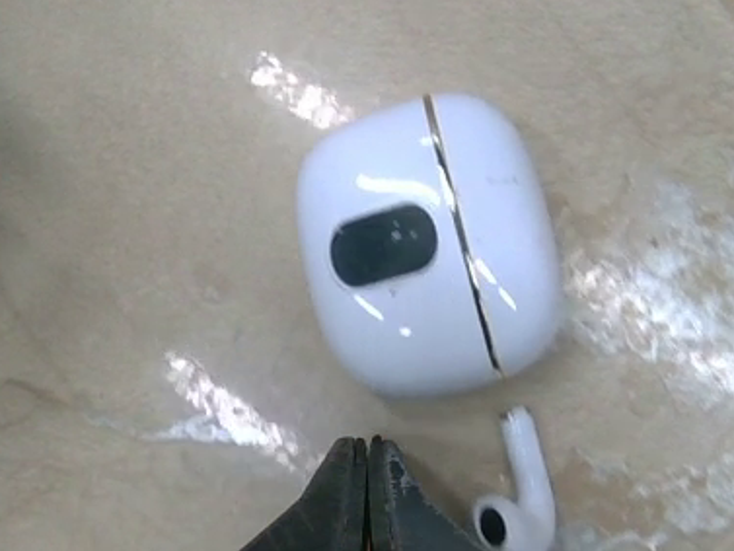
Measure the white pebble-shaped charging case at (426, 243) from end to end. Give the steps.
Actual size ~ 5.2 cm
Opposite edges: (384, 109), (471, 387)
Apparent size = sqrt((471 - 384)**2 + (387 - 109)**2) = 291 px
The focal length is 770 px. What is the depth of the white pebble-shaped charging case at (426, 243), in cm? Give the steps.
Distance = focal length * actual size / apparent size = 770 * 5.2 / 291 = 13.8 cm
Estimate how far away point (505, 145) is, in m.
0.13
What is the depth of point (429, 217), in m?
0.13
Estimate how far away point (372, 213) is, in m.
0.13
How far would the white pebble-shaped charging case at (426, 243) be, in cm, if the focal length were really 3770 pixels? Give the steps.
Distance = focal length * actual size / apparent size = 3770 * 5.2 / 291 = 67.4 cm
